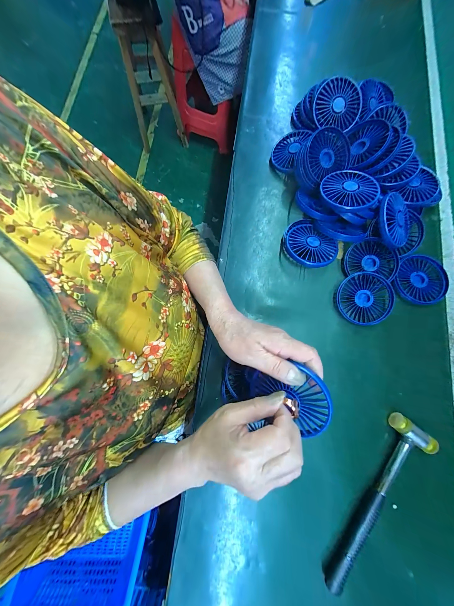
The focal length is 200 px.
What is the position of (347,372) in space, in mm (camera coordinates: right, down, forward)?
(198, 114, 323)

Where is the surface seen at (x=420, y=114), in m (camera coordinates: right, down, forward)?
(0.596, -0.579, 0.606)

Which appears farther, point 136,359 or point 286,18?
point 286,18

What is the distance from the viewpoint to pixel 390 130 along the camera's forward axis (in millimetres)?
335

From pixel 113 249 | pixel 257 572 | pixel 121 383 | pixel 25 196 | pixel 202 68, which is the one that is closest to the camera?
pixel 25 196

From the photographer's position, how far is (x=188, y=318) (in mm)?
265

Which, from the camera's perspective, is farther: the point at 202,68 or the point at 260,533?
the point at 202,68

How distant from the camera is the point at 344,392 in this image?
31.4 cm

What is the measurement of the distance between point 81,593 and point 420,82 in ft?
5.45

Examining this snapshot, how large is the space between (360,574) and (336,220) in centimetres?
52.4

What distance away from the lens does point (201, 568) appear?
26.7cm

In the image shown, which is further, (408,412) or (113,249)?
(408,412)

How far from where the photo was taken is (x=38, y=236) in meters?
0.14

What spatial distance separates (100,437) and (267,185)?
1.519ft

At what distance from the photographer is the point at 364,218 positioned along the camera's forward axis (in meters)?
0.32

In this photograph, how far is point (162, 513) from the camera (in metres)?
0.66

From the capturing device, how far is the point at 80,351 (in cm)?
15.7

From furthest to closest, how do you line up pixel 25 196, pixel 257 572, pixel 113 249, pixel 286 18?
pixel 286 18, pixel 257 572, pixel 113 249, pixel 25 196

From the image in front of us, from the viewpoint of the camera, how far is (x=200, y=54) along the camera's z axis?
76.2cm

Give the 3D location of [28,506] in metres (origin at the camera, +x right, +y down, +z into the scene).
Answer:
(-0.152, 0.156, 0.151)

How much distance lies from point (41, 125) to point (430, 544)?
2.082 feet

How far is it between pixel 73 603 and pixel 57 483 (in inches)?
29.23

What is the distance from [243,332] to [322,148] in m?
0.35
